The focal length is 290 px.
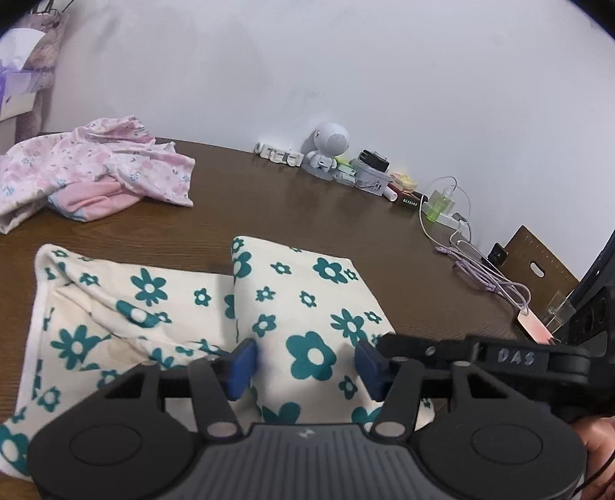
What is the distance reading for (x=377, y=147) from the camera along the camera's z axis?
722mm

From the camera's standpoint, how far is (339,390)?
139mm

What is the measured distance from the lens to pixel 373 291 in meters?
0.334

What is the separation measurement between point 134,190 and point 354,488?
12.69 inches

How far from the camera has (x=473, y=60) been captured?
58.7 centimetres

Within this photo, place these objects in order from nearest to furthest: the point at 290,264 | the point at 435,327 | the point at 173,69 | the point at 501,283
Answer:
the point at 290,264 → the point at 435,327 → the point at 173,69 → the point at 501,283

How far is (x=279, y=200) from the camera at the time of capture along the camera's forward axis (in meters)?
0.430

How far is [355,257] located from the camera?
0.384 metres

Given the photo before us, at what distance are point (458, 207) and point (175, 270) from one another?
103.6 centimetres

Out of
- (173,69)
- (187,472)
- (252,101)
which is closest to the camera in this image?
(187,472)

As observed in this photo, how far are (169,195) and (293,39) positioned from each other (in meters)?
0.451

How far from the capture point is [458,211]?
0.967 meters

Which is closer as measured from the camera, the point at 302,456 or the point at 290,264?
the point at 302,456

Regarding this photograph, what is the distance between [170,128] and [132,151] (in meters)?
0.282

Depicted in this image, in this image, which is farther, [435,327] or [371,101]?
[371,101]

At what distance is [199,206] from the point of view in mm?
324

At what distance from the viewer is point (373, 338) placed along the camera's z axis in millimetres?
187

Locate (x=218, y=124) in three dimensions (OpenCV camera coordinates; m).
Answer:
(-0.187, -0.326, 0.522)

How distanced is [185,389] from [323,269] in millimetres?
159

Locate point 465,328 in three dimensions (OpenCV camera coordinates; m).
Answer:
(0.230, 0.074, 0.365)

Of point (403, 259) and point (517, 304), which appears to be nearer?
point (403, 259)

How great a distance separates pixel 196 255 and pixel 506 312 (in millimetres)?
602

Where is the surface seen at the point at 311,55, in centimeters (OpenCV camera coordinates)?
(1.1, -48.6, 48.4)
